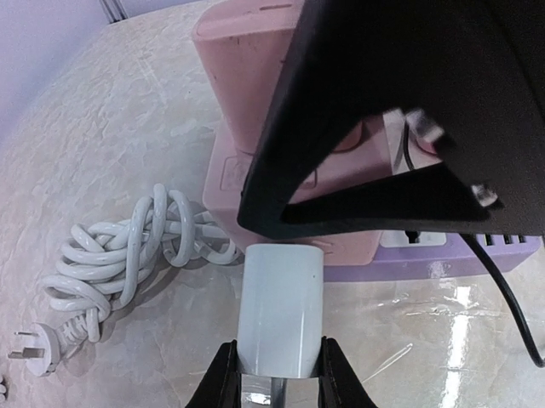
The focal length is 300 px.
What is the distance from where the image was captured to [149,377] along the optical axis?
0.147 m

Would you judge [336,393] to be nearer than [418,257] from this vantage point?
Yes

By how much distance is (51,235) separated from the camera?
219 mm

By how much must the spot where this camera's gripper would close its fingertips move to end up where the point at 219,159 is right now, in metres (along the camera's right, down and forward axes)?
(-0.021, -0.067, 0.012)

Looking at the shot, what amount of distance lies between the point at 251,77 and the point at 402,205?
0.146 ft

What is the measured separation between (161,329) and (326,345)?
0.118 meters

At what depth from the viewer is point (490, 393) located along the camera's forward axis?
107 mm

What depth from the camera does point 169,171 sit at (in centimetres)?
22.4

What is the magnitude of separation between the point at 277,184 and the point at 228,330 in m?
0.123

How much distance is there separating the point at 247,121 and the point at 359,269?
0.097 metres

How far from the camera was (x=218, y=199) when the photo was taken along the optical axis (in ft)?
0.324

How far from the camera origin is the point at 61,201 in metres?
0.236

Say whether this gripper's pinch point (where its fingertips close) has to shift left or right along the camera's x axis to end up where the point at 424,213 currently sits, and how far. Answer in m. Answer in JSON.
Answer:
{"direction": "right", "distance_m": 0.030}

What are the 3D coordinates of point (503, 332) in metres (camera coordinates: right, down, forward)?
(0.128, 0.071, 0.122)

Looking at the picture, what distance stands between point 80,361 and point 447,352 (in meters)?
0.227

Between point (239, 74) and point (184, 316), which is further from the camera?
point (184, 316)

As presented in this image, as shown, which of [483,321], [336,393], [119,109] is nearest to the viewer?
[336,393]

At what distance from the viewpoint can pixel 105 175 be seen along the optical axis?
23.9 centimetres

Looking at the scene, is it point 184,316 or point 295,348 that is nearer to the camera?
point 295,348

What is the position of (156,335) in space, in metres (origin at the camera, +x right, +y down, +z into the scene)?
(-0.070, 0.079, 0.160)

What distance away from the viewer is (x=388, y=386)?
0.125 m

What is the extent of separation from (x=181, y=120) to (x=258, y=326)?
8.53 inches

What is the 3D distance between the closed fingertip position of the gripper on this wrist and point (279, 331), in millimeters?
17

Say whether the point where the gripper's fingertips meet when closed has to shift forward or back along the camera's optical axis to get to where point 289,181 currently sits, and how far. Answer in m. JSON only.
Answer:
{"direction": "back", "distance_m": 0.036}

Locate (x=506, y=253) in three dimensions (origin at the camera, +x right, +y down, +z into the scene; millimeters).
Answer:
(115, 24, 116)

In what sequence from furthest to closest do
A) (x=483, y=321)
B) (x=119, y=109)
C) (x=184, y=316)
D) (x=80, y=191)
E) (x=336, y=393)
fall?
1. (x=119, y=109)
2. (x=80, y=191)
3. (x=184, y=316)
4. (x=483, y=321)
5. (x=336, y=393)

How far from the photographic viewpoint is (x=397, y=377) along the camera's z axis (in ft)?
0.414
